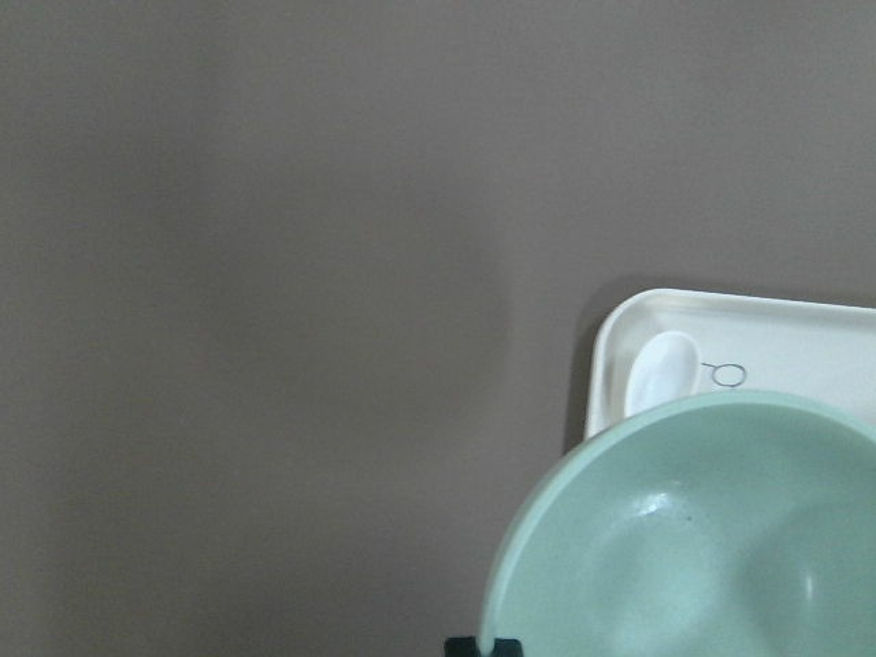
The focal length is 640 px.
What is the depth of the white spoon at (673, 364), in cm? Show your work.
Actual size ≈ 3.7 cm
Opposite edges: (628, 380), (699, 355)
Apparent size = √((699 − 628)² + (380 − 355)²) = 75 px
Depth = focal length × actual size / apparent size = 640 × 3.7 / 75 = 31.6 cm
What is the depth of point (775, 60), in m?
0.34
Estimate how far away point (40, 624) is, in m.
0.29
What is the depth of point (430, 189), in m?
0.32
